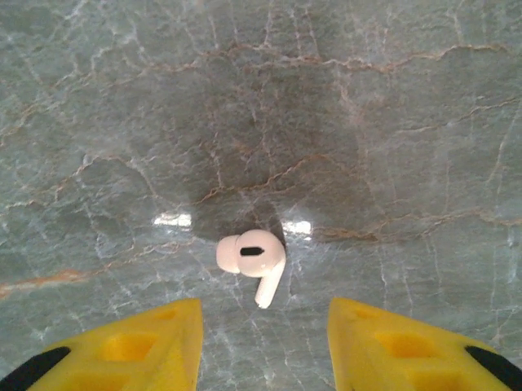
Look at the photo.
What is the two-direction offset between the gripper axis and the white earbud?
0.004 m left, 0.010 m up.
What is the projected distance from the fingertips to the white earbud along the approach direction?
Around 0.015 m.
